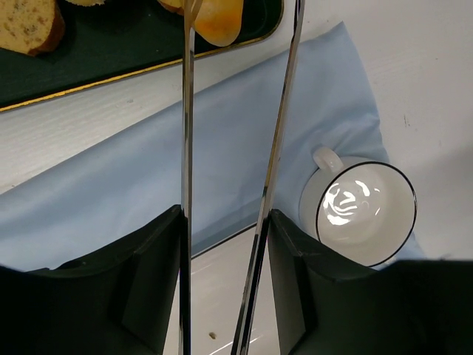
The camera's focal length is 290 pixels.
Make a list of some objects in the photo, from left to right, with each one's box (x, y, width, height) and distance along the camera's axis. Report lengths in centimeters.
- dark green tray: [0, 0, 283, 112]; 25.2 cm
- bread slice: [0, 0, 65, 56]; 22.2 cm
- blue cloth: [0, 24, 388, 246]; 27.4 cm
- bread slice: [158, 0, 85, 47]; 22.0 cm
- white mug: [299, 147, 118, 119]; 31.5 cm

